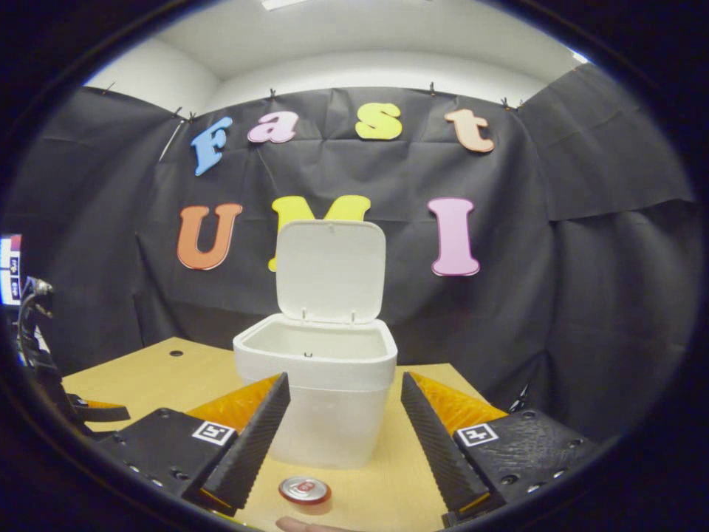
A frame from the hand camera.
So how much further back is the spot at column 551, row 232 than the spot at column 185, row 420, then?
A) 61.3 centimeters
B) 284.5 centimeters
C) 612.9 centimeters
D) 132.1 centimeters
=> A)
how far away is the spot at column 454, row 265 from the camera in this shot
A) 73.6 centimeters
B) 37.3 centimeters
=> A)
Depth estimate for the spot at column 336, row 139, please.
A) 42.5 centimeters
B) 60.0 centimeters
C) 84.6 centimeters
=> C)
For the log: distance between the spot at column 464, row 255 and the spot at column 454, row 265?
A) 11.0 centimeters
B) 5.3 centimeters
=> B)
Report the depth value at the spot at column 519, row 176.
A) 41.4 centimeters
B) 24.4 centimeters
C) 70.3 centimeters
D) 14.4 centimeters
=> C)
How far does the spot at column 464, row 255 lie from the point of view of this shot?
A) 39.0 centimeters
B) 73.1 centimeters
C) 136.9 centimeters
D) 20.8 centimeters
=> B)
